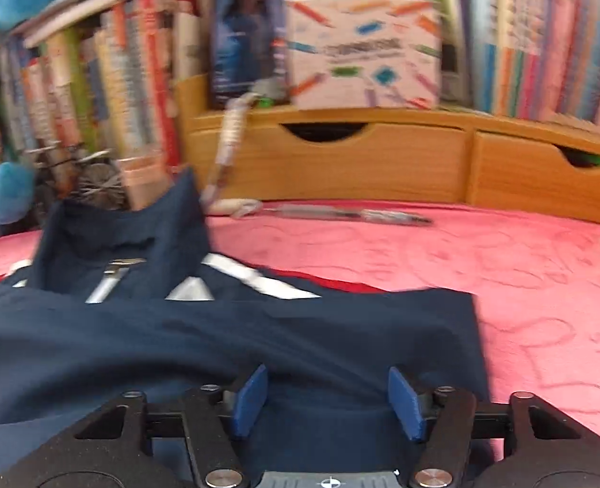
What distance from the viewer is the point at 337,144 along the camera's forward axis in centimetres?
29.0

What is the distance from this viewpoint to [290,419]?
0.418ft

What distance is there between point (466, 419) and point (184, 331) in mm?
117

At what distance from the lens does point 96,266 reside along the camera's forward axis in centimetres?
26.4

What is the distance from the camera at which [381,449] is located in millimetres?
114

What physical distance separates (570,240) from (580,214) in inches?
1.85

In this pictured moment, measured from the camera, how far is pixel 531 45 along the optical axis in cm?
23.0

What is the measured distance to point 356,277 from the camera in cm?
23.6

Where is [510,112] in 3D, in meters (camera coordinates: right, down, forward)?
(0.185, -0.125, 0.269)

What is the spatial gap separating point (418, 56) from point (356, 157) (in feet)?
0.33

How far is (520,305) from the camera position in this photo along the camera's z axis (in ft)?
0.64

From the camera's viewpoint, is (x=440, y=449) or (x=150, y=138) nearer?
(x=440, y=449)

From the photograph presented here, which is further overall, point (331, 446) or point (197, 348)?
point (197, 348)

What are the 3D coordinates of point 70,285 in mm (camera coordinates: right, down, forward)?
(-182, 27, 240)

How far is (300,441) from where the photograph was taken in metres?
0.12

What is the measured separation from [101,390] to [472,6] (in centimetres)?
38.5

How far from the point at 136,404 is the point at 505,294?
0.722 ft

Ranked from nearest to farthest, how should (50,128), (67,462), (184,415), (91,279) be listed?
(67,462) → (184,415) → (91,279) → (50,128)

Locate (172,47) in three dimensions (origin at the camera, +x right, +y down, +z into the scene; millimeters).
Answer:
(-118, -181, 277)

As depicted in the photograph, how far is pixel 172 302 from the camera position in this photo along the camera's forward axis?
156 millimetres

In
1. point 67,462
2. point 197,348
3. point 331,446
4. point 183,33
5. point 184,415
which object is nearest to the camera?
point 67,462

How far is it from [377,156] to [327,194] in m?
0.05

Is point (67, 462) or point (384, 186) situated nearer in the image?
point (67, 462)
